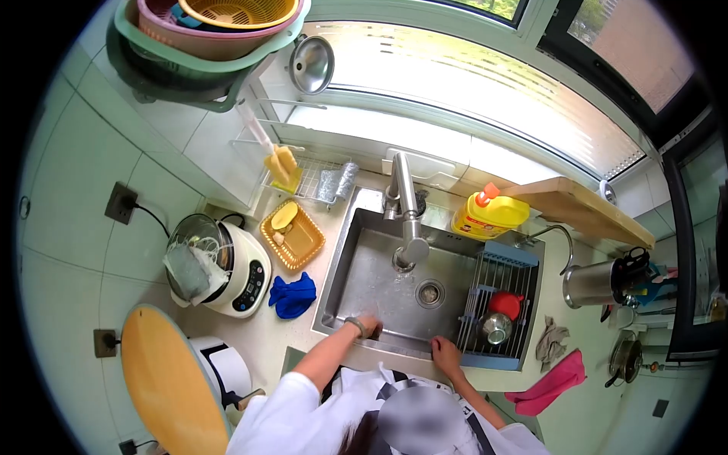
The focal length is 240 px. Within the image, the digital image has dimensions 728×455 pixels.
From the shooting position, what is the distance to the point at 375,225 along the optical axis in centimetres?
86.0

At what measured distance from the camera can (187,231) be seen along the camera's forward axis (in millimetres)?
584

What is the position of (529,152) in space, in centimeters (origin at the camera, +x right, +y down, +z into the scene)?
(49.0, -23.4, 55.1)

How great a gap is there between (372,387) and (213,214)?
70.6 centimetres

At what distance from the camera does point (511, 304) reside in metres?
0.601

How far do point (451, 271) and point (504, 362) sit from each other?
1.309 ft

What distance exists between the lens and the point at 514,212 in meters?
0.454

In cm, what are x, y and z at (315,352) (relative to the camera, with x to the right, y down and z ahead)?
(-9.8, 24.3, 40.7)

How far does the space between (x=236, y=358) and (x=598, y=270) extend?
4.174 ft

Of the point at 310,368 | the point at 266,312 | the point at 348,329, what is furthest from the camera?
the point at 266,312

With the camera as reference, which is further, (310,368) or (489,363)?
(489,363)

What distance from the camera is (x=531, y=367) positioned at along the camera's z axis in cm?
50.9

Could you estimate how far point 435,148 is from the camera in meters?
0.582

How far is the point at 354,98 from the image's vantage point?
2.016ft

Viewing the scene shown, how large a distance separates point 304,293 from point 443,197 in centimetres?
48.4

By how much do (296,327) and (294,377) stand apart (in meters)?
0.275

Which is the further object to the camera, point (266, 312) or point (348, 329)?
point (266, 312)

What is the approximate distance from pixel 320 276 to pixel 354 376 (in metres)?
0.284

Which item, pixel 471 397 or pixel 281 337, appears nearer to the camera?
pixel 471 397

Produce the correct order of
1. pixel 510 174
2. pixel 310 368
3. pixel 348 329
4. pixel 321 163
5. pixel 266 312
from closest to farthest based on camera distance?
pixel 310 368
pixel 348 329
pixel 510 174
pixel 266 312
pixel 321 163

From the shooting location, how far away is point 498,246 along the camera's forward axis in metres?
0.692

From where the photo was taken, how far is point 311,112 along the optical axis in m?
0.633

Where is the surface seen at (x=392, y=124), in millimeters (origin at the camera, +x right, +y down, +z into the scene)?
(77, -290, 612)
